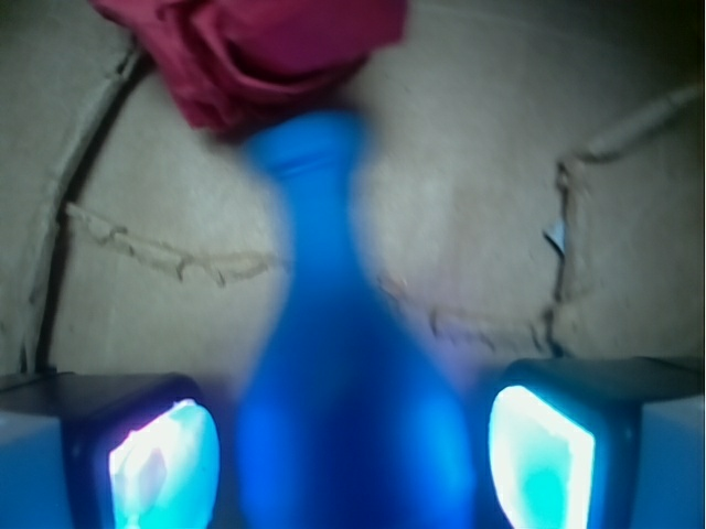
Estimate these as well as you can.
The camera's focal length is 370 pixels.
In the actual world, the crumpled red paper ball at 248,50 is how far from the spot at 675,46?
It's about 9.6 cm.
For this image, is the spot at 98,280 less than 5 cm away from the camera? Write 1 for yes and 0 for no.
0
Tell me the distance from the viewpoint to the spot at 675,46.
Roughly 7.0 cm from the viewpoint.
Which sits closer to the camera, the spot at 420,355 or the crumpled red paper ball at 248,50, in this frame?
the crumpled red paper ball at 248,50
